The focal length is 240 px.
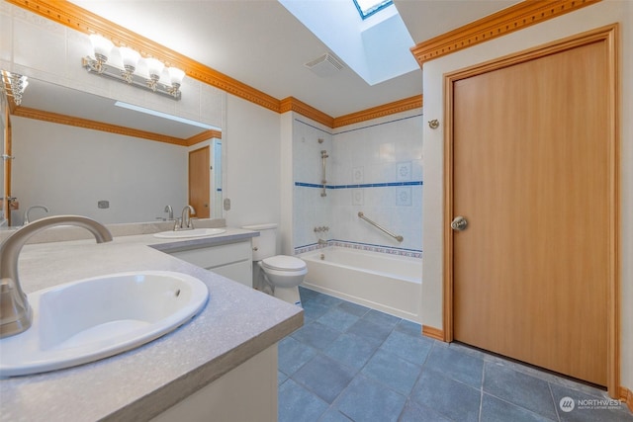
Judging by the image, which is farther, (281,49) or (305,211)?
(305,211)

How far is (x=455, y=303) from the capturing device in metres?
1.69

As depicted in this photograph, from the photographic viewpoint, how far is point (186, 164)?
202 cm

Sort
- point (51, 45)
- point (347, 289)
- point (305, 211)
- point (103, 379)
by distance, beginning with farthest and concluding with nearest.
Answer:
point (305, 211) → point (347, 289) → point (51, 45) → point (103, 379)

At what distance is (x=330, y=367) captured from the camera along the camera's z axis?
1.45 meters

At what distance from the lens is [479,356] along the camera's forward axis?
1.55 meters

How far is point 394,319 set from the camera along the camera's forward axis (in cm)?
201

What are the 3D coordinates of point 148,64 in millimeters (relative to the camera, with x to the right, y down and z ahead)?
(-1209, -1056, 1724)

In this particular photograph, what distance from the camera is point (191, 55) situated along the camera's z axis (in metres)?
1.90

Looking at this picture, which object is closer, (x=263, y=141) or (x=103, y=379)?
(x=103, y=379)

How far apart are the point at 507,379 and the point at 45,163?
290cm

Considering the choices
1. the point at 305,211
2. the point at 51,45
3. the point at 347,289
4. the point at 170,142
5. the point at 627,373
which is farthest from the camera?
the point at 305,211

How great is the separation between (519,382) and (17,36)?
10.9ft

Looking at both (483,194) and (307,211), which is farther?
(307,211)

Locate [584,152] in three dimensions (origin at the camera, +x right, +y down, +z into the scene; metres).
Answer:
(1.47, -0.32, 1.31)

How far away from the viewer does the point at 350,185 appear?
3.20 metres

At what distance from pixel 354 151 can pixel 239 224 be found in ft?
5.71

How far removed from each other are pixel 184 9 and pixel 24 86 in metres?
0.97

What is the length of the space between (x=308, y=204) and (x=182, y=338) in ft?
8.50

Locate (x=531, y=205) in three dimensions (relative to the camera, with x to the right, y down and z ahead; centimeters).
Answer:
(130, -4, 145)

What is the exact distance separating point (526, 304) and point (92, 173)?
283 cm

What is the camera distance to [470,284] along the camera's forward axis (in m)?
1.64

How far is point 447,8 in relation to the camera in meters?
1.44
